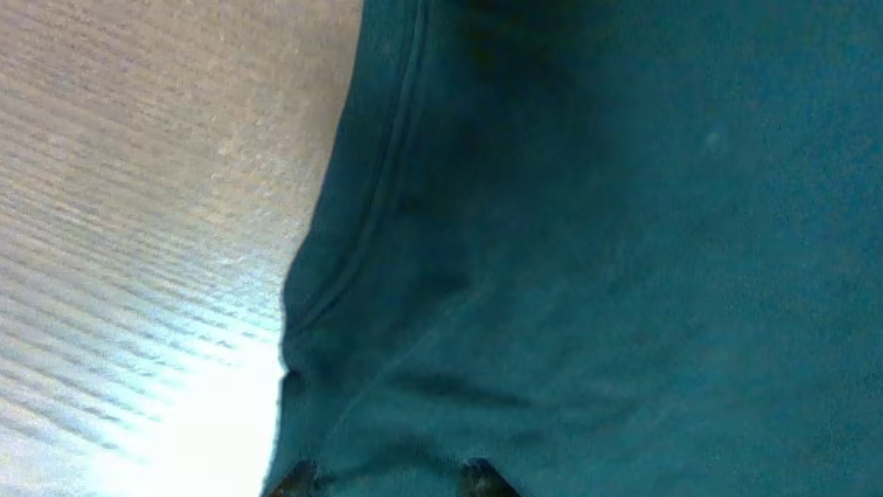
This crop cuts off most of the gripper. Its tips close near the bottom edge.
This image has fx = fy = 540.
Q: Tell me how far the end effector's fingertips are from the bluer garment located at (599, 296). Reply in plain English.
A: I estimate 133 mm.
